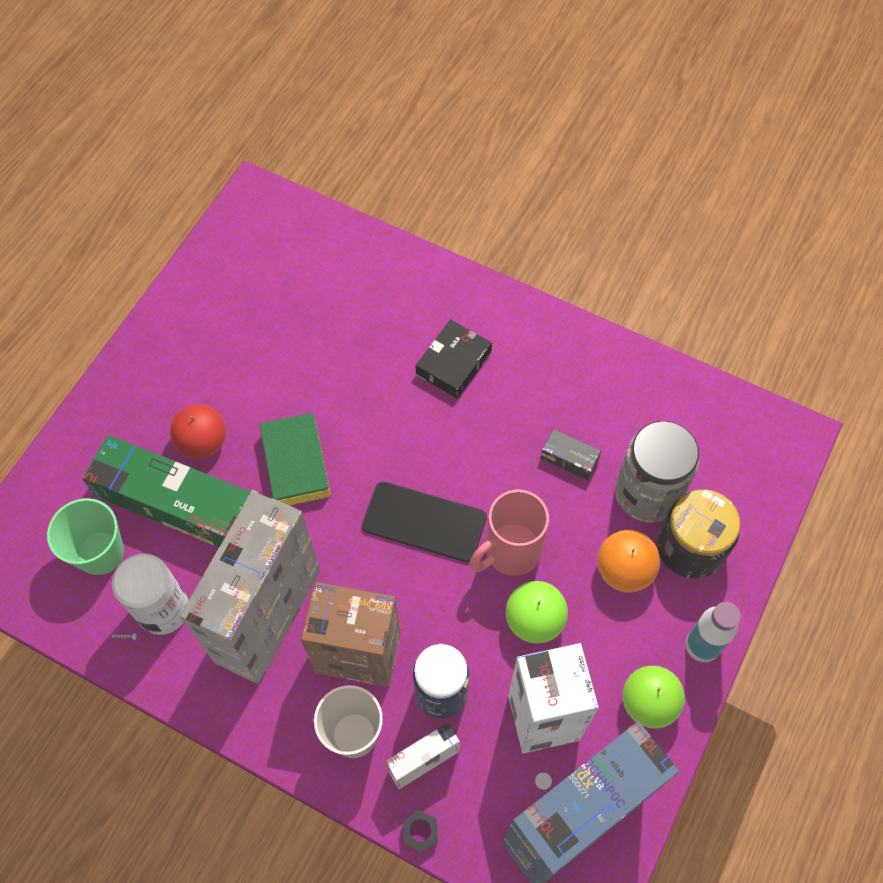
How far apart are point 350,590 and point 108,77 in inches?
70.90

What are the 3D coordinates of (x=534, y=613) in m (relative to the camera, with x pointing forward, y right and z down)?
(1.341, 0.111, 0.204)

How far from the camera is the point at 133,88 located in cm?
258.6

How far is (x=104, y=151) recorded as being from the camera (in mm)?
2510

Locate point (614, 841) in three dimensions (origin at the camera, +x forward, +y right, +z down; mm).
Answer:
(1297, 198, 459)

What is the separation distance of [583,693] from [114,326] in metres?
1.490

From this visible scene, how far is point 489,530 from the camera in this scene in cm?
135.7

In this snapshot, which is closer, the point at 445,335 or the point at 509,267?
the point at 445,335

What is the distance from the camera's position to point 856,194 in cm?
245.3

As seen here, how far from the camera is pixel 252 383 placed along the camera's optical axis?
5.086 ft

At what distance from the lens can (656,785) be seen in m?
1.102

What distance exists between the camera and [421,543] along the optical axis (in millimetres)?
1442

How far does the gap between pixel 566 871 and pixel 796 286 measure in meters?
1.471

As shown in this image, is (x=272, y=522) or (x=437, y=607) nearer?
(x=272, y=522)

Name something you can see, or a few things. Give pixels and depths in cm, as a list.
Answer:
- sponge (295, 459): 146.7 cm
- cup (86, 536): 144.9 cm

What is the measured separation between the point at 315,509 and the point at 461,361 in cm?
28.1

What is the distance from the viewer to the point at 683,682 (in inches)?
54.10

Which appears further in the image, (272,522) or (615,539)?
(615,539)
